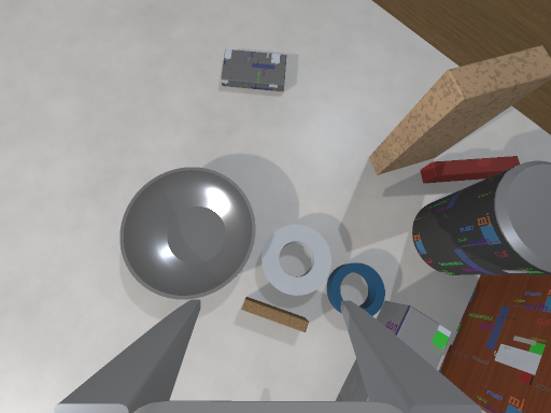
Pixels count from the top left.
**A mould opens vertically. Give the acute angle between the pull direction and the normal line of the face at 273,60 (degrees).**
0 degrees

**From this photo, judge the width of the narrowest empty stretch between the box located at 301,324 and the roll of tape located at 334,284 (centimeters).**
2.7 cm

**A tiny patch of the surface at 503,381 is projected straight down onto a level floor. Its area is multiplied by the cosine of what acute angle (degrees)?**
90 degrees

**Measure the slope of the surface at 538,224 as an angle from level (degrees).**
0 degrees

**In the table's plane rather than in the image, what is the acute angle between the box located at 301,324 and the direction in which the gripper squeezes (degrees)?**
18 degrees

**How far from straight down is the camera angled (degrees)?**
14 degrees

